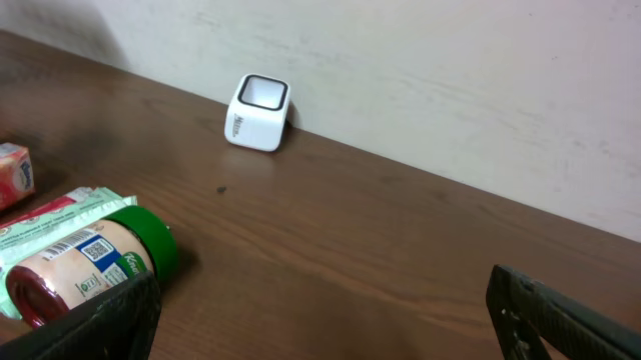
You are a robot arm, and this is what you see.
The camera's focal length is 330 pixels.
- the jar from gripper fingertips: 18.4cm
- gripper tip distance to the orange Kleenex tissue pack: 33.8cm
